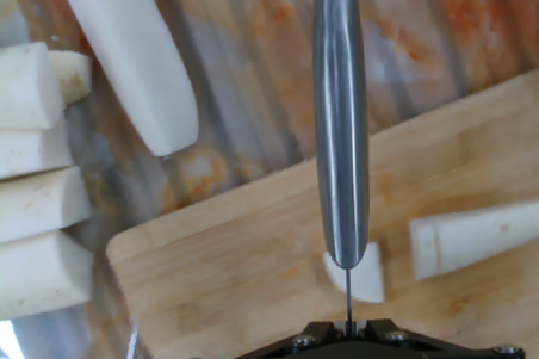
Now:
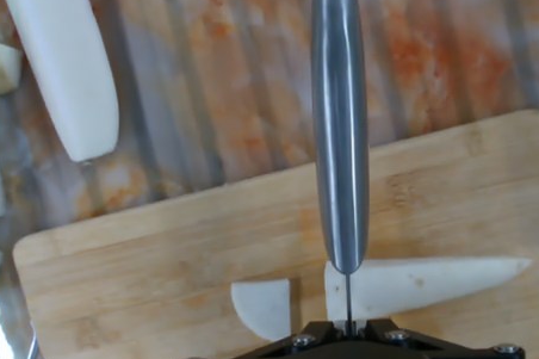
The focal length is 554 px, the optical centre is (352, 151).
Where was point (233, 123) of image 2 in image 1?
[301, 102]
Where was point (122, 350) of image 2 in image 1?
[226, 327]
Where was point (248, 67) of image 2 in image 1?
[310, 46]
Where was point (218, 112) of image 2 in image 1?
[286, 93]
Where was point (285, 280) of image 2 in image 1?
[374, 243]
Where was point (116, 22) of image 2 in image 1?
[177, 18]
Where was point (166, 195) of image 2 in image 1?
[247, 178]
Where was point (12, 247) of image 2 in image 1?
[105, 246]
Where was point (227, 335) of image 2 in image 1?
[321, 303]
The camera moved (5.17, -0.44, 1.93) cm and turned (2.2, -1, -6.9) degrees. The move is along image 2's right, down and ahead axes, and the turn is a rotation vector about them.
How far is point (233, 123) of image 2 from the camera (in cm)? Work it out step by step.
Same point in image 1: (301, 102)
Lens distortion: small
Corrected for the turn = (301, 102) rotated by (-2.2, 1, 6.9) degrees = (316, 118)
Disparity in x = 316 − 233 = 83 px
Pixels from centre = 316 − 352 = -36 px
Depth = (focal length × move right − pixels from centre × move ahead) ÷ disparity = (554 × 5.17 − (-36) × 1.93) ÷ 83 = (2864.18 − (-69.48)) ÷ 83 = 2933.66 ÷ 83 = 35.3 cm
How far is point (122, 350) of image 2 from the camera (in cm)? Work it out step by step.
Same point in image 1: (226, 327)
Lens distortion: too large to triangulate
Estimated depth ≈ 33.8 cm
